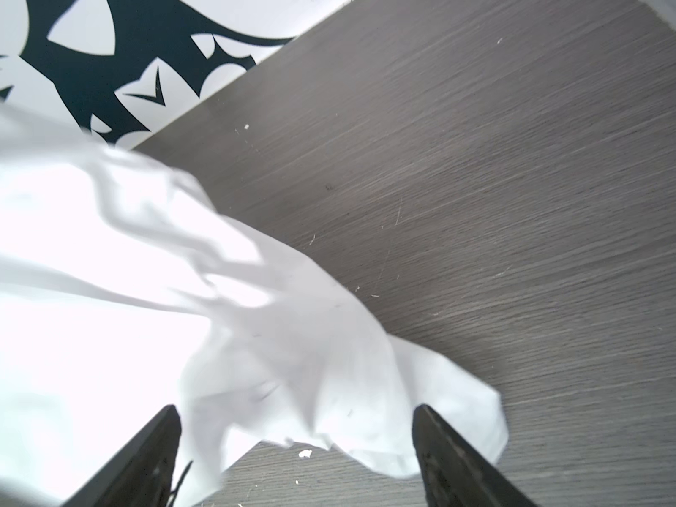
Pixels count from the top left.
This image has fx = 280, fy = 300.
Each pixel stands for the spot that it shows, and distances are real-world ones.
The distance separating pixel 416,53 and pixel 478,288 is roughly 261 mm.
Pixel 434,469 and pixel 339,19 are 490 mm apart.
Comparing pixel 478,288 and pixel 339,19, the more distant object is pixel 339,19.
